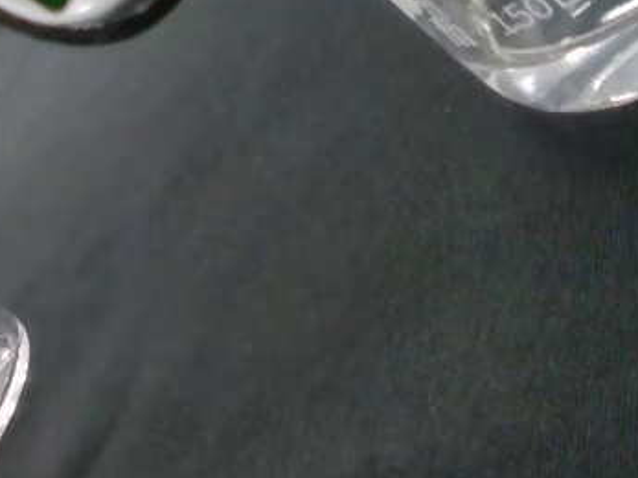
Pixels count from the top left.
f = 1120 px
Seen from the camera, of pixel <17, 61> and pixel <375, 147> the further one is pixel <17, 61>.
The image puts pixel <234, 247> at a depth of 8 in.
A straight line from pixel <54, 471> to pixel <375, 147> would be 3 in long.
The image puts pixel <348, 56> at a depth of 8 in.
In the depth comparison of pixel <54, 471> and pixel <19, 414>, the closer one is pixel <54, 471>.
